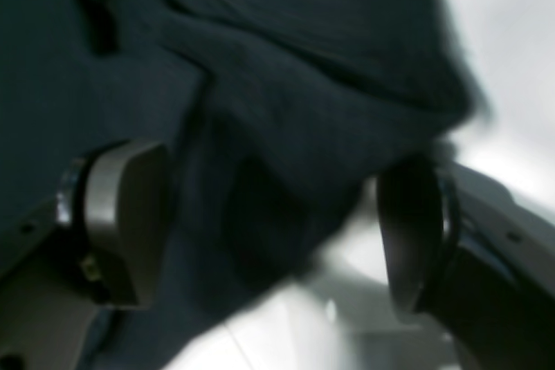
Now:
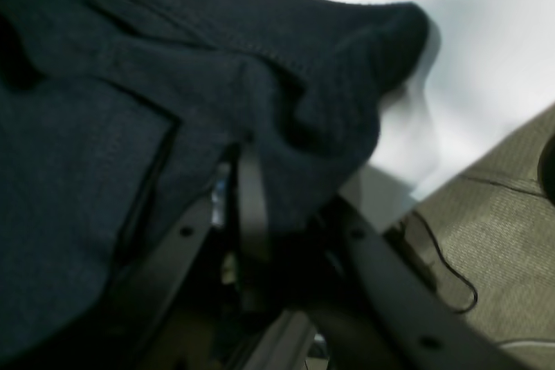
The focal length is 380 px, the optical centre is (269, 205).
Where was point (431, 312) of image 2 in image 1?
on the gripper
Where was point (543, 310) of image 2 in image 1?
out of view
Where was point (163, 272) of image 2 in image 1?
on the gripper
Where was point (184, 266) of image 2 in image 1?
on the gripper
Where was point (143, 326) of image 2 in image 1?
on the gripper
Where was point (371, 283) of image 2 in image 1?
on the gripper
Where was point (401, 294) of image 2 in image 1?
on the gripper
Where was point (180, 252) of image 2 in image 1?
on the gripper
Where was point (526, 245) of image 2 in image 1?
out of view
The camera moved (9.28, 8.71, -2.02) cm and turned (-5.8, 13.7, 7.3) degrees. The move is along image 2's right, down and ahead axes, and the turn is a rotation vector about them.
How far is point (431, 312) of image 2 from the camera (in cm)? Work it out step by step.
In image 1: it moves with the camera, so can't triangulate
Depth ≈ 6.3 cm
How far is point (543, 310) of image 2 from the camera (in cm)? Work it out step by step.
In image 1: out of view, so can't triangulate
Depth ≈ 81.7 cm
